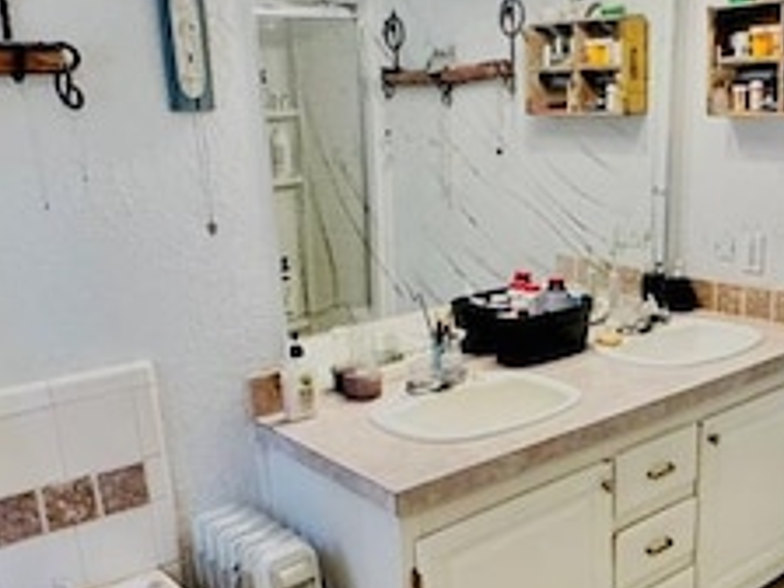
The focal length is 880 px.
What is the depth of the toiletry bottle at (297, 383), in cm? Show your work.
Edge pixels: (296, 336), (303, 420)
Real size ≈ 19.4 cm
Size in the image = √((303 - 296)² + (420 - 336)²) = 84 px
Distance from the camera = focal length × real size / size in the image = 880 × 19.4 / 84 = 203.2 cm
